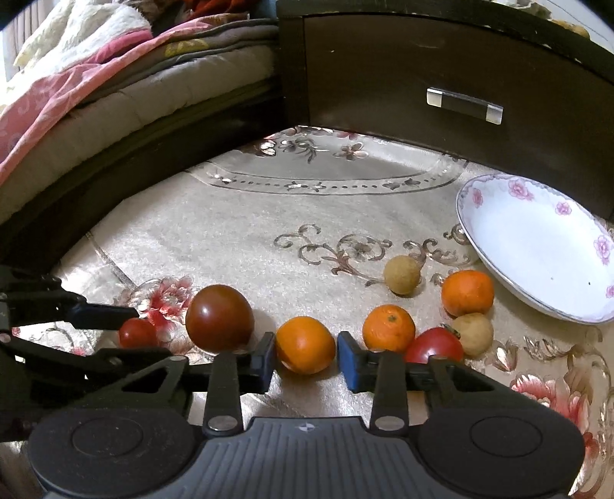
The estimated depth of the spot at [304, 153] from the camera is 0.339m.
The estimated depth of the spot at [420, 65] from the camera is 0.243m.
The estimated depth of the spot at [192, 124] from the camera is 0.310m.
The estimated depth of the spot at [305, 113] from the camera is 0.379m.
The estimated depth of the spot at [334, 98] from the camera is 0.337m.
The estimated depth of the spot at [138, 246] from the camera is 0.233m.
